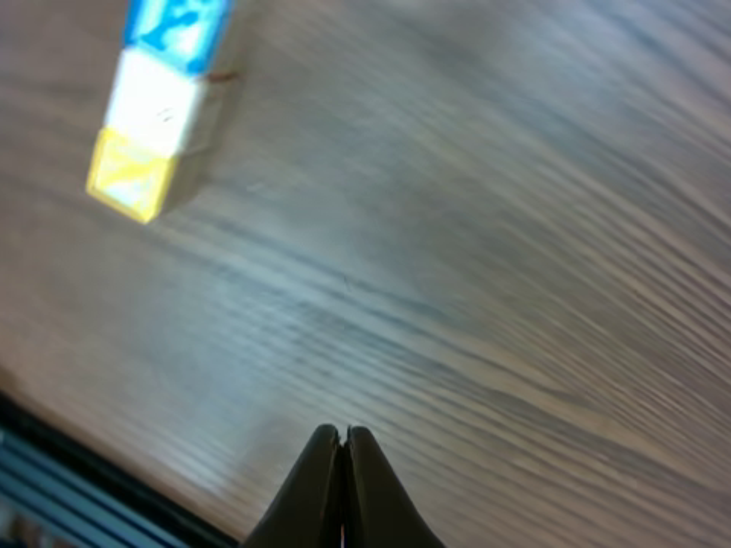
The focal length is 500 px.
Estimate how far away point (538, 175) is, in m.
0.19
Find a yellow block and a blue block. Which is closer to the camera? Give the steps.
Yellow block: at (128, 180), depth ≈ 19.4 cm
Blue block: at (177, 28), depth ≈ 16.6 cm
Depths: 16.6 < 19.4
Closer: blue block
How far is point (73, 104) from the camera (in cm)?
21.9
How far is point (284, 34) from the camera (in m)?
0.19
